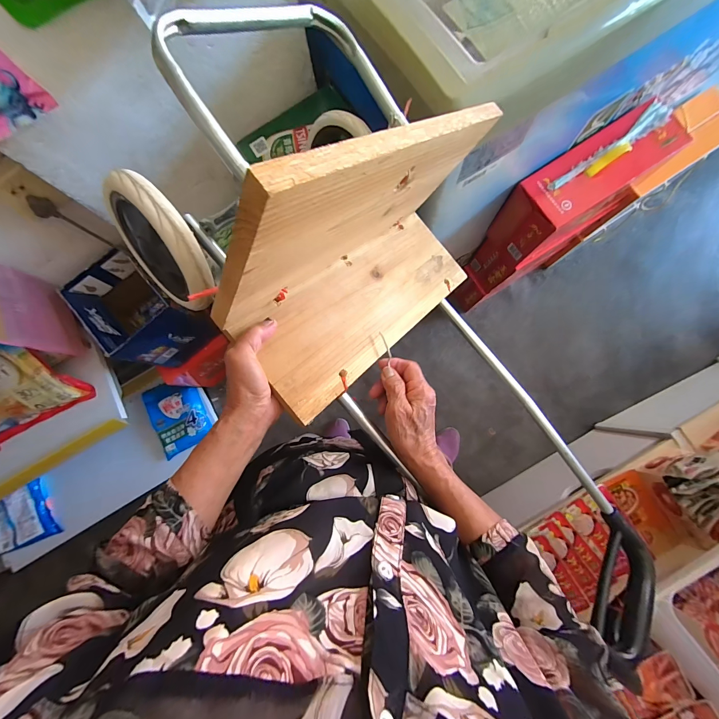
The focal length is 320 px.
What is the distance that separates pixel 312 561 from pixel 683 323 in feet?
5.03

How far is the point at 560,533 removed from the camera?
78.2 centimetres

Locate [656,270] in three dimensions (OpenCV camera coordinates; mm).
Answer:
(1101, -330, 1194)

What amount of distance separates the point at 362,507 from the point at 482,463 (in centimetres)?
104.8

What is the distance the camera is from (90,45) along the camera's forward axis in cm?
39.7

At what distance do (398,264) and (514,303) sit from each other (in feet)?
3.10

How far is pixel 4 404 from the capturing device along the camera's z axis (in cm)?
73.4

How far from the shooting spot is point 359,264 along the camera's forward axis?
1.396 ft

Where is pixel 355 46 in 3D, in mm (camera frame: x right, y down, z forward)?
(-5, -345, 356)

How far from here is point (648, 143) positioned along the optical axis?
2.084 feet

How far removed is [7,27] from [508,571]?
762 millimetres

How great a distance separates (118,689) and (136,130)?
2.146 ft

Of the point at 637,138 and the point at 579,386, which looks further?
the point at 579,386

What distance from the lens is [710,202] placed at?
1.22 m

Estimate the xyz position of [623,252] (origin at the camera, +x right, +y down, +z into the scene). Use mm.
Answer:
(991, -404, 1212)

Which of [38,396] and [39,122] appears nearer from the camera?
[39,122]

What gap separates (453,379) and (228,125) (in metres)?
0.97

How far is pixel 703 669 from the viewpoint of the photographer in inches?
19.75

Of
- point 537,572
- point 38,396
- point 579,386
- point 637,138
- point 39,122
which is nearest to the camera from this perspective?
point 537,572

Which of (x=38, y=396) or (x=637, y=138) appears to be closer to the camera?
(x=637, y=138)

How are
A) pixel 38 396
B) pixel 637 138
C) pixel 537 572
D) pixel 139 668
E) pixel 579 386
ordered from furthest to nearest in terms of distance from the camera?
pixel 579 386 → pixel 38 396 → pixel 637 138 → pixel 537 572 → pixel 139 668

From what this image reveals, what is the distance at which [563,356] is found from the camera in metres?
1.17

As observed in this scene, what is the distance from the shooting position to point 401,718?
5.97 inches
